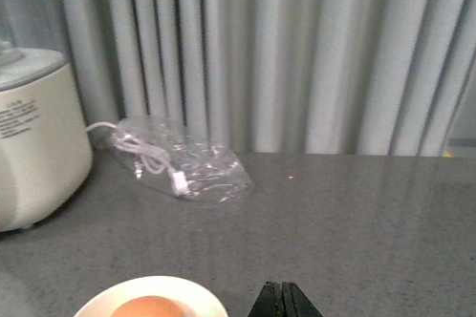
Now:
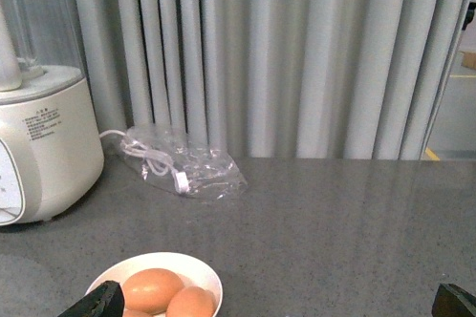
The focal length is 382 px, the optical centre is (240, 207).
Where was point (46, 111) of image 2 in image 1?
[19, 104]
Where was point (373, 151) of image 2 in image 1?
[390, 146]
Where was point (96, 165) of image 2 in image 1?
[82, 165]
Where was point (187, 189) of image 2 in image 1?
[186, 191]
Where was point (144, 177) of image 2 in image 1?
[138, 175]
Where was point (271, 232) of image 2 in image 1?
[282, 243]
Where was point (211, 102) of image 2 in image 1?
[212, 91]
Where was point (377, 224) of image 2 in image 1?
[400, 234]
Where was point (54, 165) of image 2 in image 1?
[31, 167]
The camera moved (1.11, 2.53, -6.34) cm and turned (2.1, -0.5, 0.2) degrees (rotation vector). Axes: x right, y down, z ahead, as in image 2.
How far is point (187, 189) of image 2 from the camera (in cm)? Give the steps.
Match in image 1: (186, 191)
Lens distortion: small
Corrected for the turn = (186, 191) rotated by (-2.1, 0.5, -0.2) degrees = (189, 205)
Parallax in y = 205 − 189 = 16 px
Pixels from centre = 205 − 207 = -2 px
Depth = (focal length × move down − pixels from centre × move ahead) / parallax = (382 × 2.53 − (-2) × (-6.34)) / 16 = (966.46 − 12.68) / 16 = 953.78 / 16 = 59.6 cm
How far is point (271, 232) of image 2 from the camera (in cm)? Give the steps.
Match in image 1: (282, 243)
Lens distortion: small
Corrected for the turn = (282, 243) rotated by (-2.1, 0.5, -0.2) degrees = (286, 257)
Parallax in y = 257 − 232 = 25 px
Pixels from centre = 257 − 207 = 50 px
Depth = (focal length × move down − pixels from centre × move ahead) / parallax = (382 × 2.53 − 50 × (-6.34)) / 25 = (966.46 − (-317)) / 25 = 1283.46 / 25 = 51.3 cm
